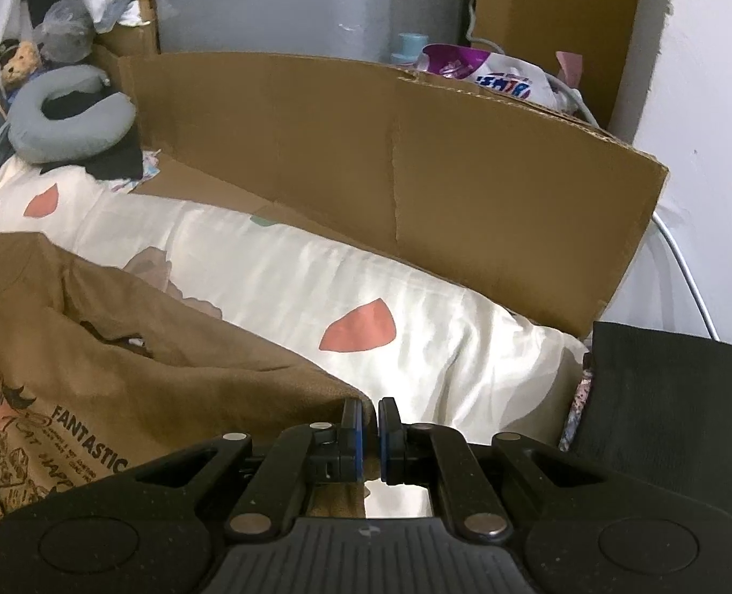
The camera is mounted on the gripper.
greater camera distance (the spot at pixel (190,571), the spot at pixel (570,38)) ... the spot at pixel (570,38)
greater camera distance (the spot at pixel (206,278), the spot at pixel (565,132)) ... the spot at pixel (206,278)
greater camera distance (the spot at pixel (624,199), the spot at pixel (689,395)) ... the spot at pixel (624,199)
